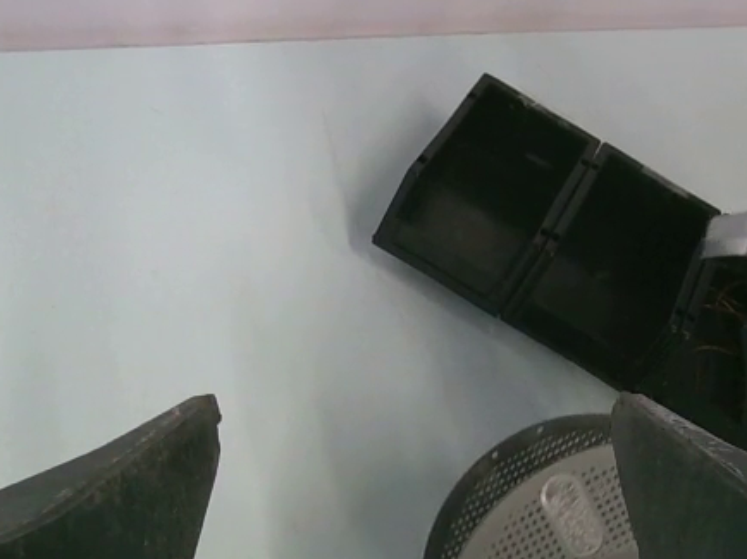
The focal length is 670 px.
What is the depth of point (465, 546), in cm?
31.2
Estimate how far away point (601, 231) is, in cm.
64.0
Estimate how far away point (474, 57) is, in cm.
71.1
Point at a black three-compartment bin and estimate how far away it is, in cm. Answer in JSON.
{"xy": [591, 257], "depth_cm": 62.4}
